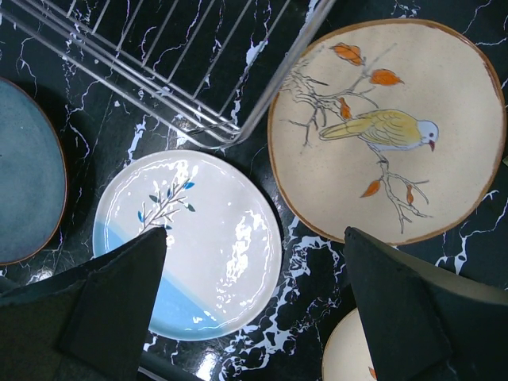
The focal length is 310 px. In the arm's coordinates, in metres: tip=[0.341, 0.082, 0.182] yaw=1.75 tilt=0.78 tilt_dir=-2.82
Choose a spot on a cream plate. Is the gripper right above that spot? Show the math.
Cream plate: at (198, 238)
Where the gripper would land: (279, 196)
Gap right in the image: about -0.085 m
Gap up in the image: about -0.045 m
Image right, in the arm's axes = (cos(yaw), sin(yaw)) = (cos(1.75), sin(1.75)) = (-0.178, 0.984)
Image up, in the arm's axes = (-sin(yaw), cos(yaw)) = (-0.984, -0.178)
Move = gap right * image right + gap up * image up = -0.085 * (-0.178, 0.984) + (-0.045) * (-0.984, -0.178) = (0.059, -0.076) m
Target = tip + move = (0.341, 0.082) + (0.059, -0.076) = (0.400, 0.006) m
Distance to move = sqrt(0.059^2 + (-0.076)^2) = 0.096 m
Lined up (within 0.02 m)? 0.096 >= 0.02, so no
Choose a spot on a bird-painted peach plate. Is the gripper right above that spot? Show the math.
Bird-painted peach plate: at (389, 127)
Where the gripper would land: (279, 196)
Gap right in the image: about 0.101 m
Gap up in the image: about 0.066 m
Image right, in the arm's axes = (cos(yaw), sin(yaw)) = (cos(1.75), sin(1.75)) = (-0.178, 0.984)
Image up, in the arm's axes = (-sin(yaw), cos(yaw)) = (-0.984, -0.178)
Move = gap right * image right + gap up * image up = 0.101 * (-0.178, 0.984) + 0.066 * (-0.984, -0.178) = (-0.083, 0.088) m
Target = tip + move = (0.341, 0.082) + (-0.083, 0.088) = (0.258, 0.170) m
Distance to move = sqrt((-0.083)^2 + 0.088^2) = 0.121 m
Lined up (within 0.02 m)? 0.121 >= 0.02, so no
